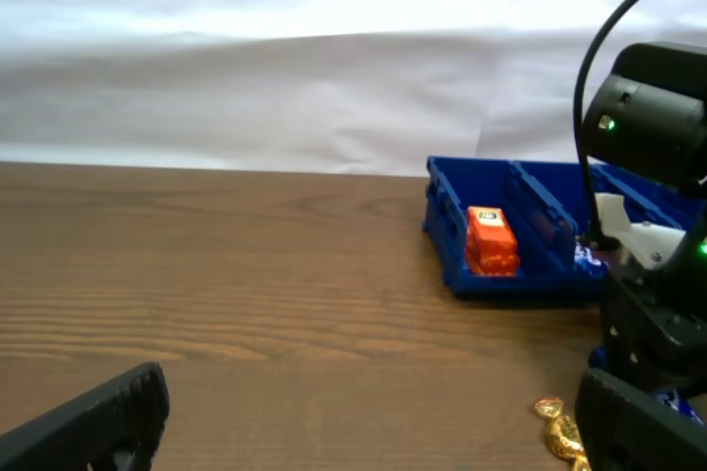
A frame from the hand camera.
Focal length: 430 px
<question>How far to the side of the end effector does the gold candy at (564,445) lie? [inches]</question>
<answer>4.8 in right, more or less.</answer>
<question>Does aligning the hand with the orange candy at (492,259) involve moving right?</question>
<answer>Yes</answer>
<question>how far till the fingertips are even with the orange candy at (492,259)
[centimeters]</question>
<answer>Still 29.0 cm.</answer>
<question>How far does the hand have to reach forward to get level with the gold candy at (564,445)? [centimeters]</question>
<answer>Something like 11.7 cm.</answer>
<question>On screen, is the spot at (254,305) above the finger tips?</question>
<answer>Yes.</answer>
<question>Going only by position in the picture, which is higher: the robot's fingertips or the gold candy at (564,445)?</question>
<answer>In the picture, the robot's fingertips appear higher than the gold candy at (564,445).</answer>
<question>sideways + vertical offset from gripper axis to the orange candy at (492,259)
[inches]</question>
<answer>Move the gripper 4.2 in right and 5.0 in down.</answer>
